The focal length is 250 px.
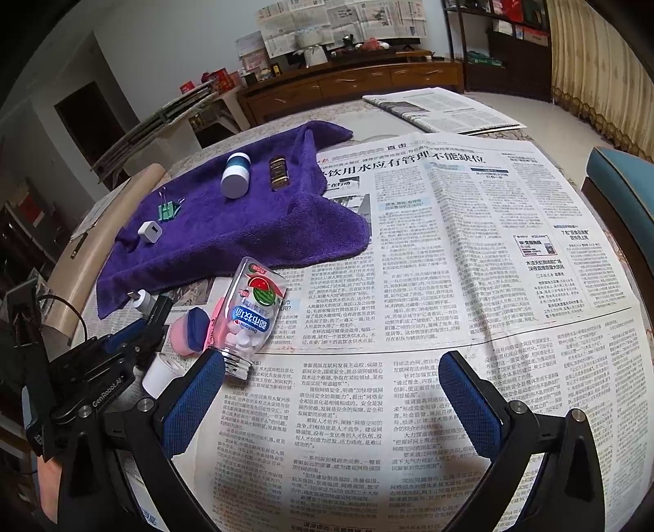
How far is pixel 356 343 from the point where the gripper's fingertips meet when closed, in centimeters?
3.2

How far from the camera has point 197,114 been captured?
5.249ft

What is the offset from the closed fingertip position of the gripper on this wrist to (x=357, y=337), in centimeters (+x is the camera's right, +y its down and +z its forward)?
(1.5, 0.0, 3.0)

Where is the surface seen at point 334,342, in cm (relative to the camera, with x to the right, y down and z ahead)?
(0.2, 4.1, 16.1)

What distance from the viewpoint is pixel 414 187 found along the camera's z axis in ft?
0.743

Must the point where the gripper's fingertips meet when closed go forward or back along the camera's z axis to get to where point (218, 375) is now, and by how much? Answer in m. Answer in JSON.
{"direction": "back", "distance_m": 0.028}

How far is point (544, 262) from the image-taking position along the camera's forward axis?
146 millimetres

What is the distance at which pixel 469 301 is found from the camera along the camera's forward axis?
0.492ft

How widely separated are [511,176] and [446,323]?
0.196m

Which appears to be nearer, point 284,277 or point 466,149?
point 284,277

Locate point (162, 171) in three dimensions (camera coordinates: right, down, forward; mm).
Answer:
(-460, -293, 523)

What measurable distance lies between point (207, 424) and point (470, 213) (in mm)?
271

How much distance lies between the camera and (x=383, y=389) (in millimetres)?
136

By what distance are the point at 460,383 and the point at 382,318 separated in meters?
0.082

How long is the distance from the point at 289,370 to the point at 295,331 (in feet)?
0.094

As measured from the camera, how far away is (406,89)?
149.9 centimetres

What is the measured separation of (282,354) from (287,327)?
0.021 meters

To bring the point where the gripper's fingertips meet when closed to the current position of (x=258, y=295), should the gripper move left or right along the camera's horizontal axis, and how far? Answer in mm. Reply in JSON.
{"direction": "left", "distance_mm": 51}

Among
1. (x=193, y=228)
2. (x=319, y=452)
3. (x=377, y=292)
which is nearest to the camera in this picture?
(x=319, y=452)

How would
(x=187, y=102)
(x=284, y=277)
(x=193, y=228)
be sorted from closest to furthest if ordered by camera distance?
(x=284, y=277), (x=193, y=228), (x=187, y=102)

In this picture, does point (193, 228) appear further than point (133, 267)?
Yes

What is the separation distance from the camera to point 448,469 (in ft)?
0.321

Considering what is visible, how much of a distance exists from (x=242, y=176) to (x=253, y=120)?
2.038m

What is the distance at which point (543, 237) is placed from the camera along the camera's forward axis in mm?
158

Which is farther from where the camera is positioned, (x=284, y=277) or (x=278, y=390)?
(x=284, y=277)

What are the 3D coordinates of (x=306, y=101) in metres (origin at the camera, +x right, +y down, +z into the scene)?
(-0.201, -1.432, 1.650)

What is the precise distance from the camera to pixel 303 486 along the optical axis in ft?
0.364
